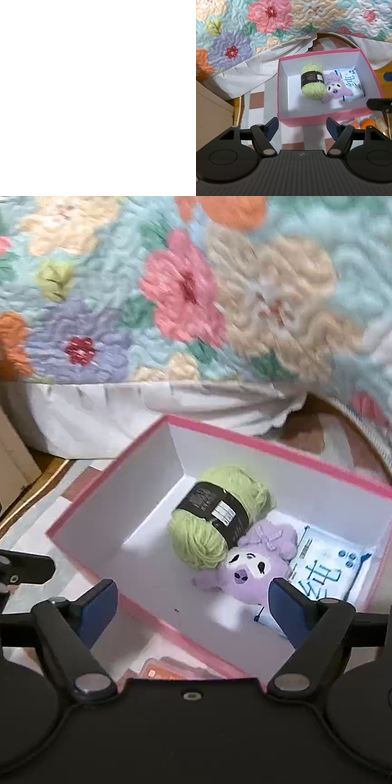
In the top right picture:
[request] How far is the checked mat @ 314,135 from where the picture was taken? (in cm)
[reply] 33.1 centimeters
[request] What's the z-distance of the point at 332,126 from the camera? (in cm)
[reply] 11.2 centimeters
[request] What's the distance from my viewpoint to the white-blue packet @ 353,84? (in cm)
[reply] 35.2 centimeters
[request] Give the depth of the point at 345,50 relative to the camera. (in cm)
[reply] 31.2 centimeters
